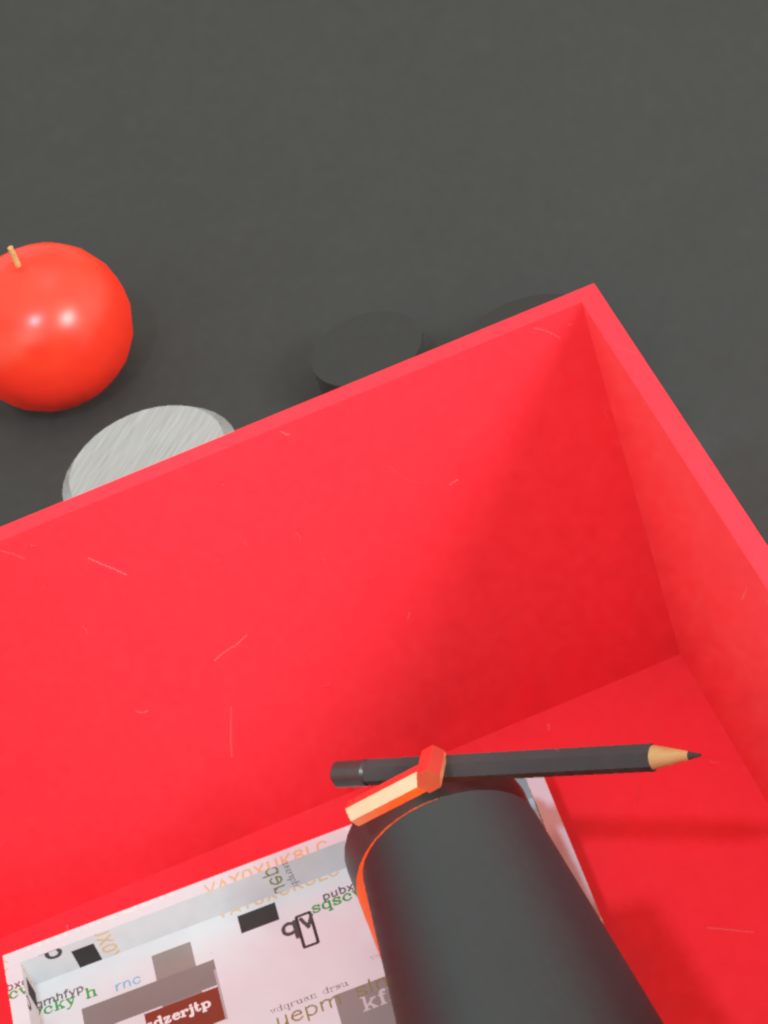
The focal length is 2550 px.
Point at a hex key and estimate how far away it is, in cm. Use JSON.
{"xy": [399, 788], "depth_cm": 80.2}
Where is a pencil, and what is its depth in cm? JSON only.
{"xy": [517, 764], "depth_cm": 79.8}
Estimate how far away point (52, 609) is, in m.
0.836
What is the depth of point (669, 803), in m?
0.880
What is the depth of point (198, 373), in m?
1.140
